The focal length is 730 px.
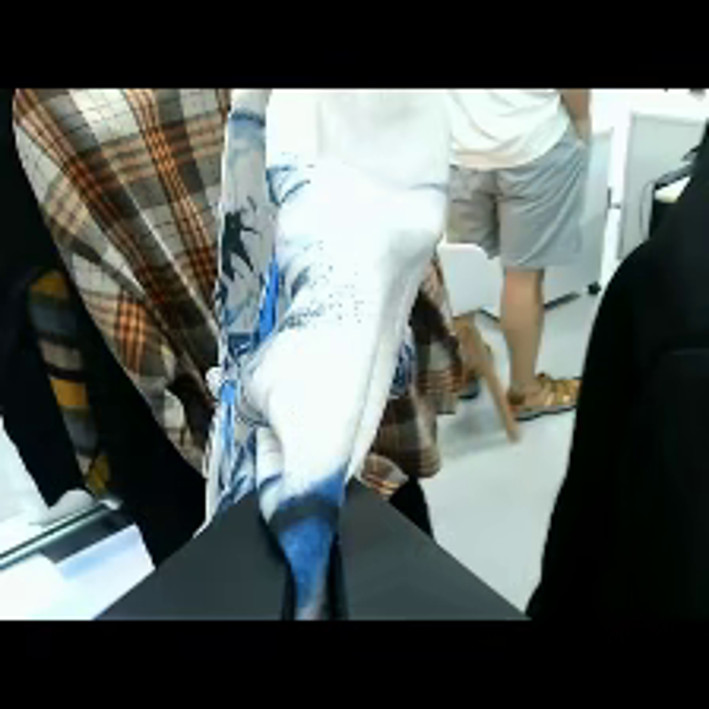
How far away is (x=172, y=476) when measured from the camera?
827 mm

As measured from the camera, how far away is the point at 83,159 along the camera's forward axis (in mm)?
647

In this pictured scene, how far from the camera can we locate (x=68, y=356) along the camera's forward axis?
0.78m

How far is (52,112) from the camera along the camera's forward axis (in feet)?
2.06

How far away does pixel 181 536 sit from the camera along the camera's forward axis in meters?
0.86

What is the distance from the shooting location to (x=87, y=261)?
676 millimetres

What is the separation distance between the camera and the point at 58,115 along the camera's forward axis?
24.83 inches

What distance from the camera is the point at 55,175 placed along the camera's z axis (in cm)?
64.1
